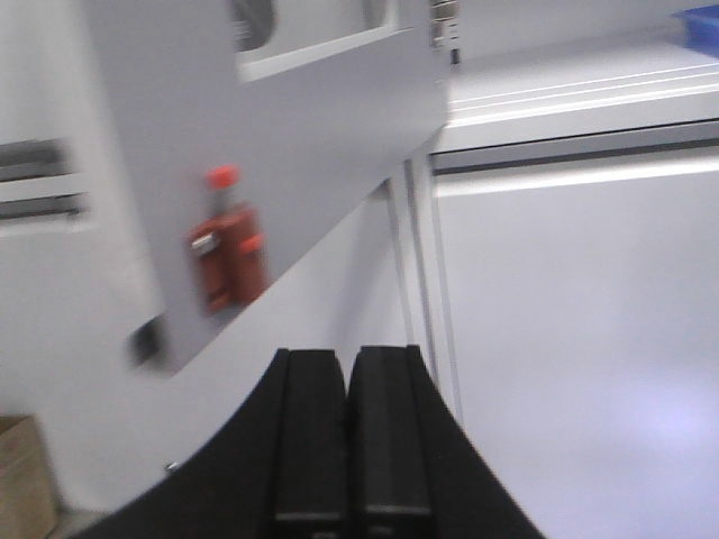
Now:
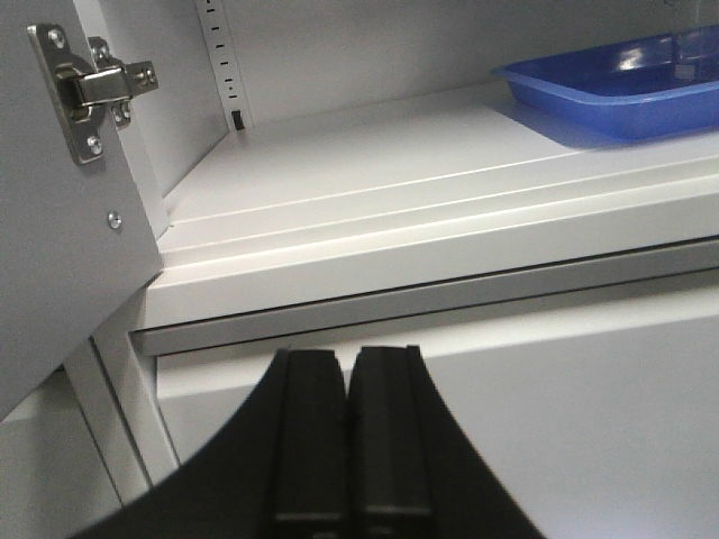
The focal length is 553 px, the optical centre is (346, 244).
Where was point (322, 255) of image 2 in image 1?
[550, 111]
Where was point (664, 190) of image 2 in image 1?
out of view
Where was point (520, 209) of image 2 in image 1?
[681, 89]
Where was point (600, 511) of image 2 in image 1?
[713, 298]
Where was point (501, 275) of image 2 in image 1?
[663, 128]
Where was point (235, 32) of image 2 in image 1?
out of view
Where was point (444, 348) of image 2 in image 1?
[619, 174]
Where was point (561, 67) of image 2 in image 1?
out of view
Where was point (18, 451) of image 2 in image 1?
[351, 224]
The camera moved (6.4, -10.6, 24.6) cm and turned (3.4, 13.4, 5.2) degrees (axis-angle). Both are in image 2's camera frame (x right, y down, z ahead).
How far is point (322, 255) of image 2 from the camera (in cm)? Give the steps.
In image 1: (550, 111)
Lens distortion: small
With the camera's turn undone = (550, 111) rotated by (-3.4, -13.4, -5.2) degrees = (401, 140)
Disparity in y = 140 − 255 = -115 px
Pixels from centre = 140 − 244 = -104 px
Depth = (focal length × move down − pixels from centre × move ahead) / disparity = (553 × (-10.6) − (-104) × 24.6) / (-115) = (-5861.8 − (-2558.4)) / (-115) = -3303.4 / (-115) = 28.7 cm
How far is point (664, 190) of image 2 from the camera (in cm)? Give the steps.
In image 1: out of view, so can't triangulate
Estimated depth ≈ 28.6 cm
